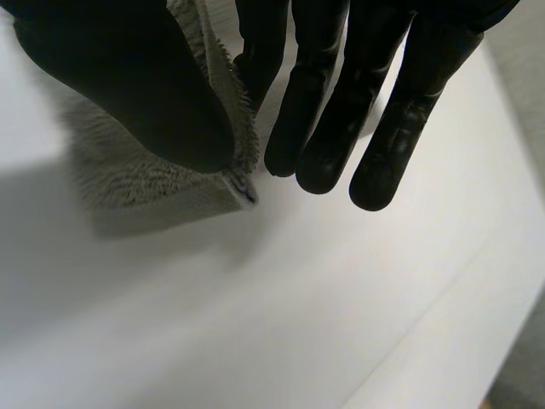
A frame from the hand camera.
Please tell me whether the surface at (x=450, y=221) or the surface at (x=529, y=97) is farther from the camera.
Out of the surface at (x=450, y=221) and the surface at (x=529, y=97), the one further from the camera is the surface at (x=529, y=97).
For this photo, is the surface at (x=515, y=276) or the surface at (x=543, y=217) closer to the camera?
Of the two, the surface at (x=515, y=276) and the surface at (x=543, y=217), the one nearest the camera is the surface at (x=515, y=276).
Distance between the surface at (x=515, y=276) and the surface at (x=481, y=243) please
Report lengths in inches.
In the real scene, the surface at (x=515, y=276) and the surface at (x=481, y=243) are separated by 3.8 in, point to point.
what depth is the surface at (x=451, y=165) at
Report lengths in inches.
The photo places the surface at (x=451, y=165) at a depth of 18.2 in.
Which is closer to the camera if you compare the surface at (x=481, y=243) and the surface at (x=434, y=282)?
For the surface at (x=481, y=243) versus the surface at (x=434, y=282), closer to the camera is the surface at (x=434, y=282).
